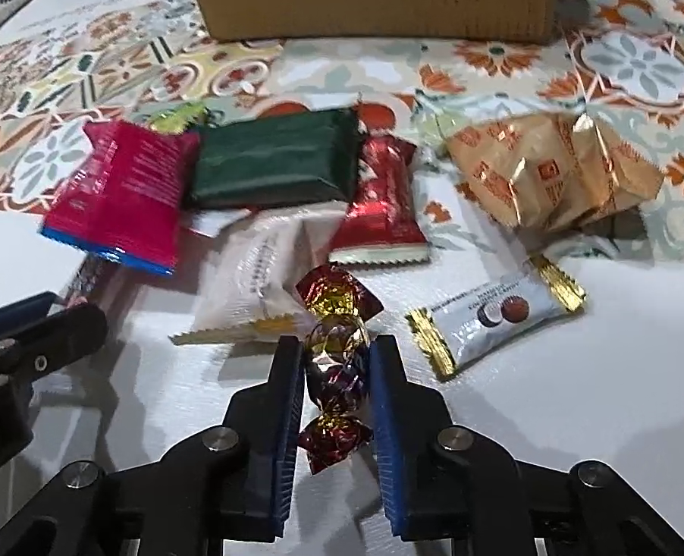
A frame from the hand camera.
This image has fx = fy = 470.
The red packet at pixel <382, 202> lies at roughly 16.7 centimetres from the camera.
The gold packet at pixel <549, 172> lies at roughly 14.0 centimetres from the camera.
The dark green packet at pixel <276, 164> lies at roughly 17.9 centimetres from the camera.
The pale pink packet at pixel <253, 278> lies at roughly 14.5 centimetres from the camera.
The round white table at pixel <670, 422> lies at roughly 12.2 centimetres from the camera.
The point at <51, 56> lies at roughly 37.7 centimetres from the camera.
